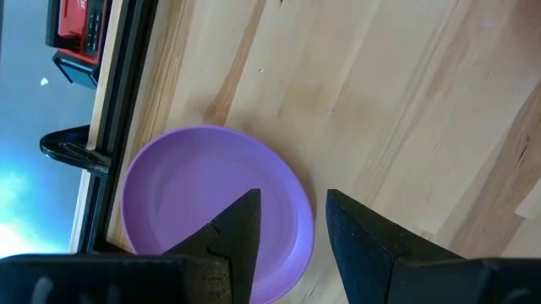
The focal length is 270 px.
What's the distance to pixel (403, 172) from the camera position (cm)?
approx. 24.5 cm

What's farther from the viewpoint: pixel (496, 153) or pixel (152, 118)?
pixel (152, 118)

Compared with pixel (155, 203), is pixel (463, 95) farther from the camera?
nope

How far does pixel (372, 118) lie from the point of view of this shot (cm)?
approx. 23.9 cm

what is distance of pixel (397, 193) to the camera
Measure in cm.
approx. 25.0 cm

What's the straight distance from pixel (372, 118) over to pixel (155, 203) (cm)?
approx. 23.7 cm

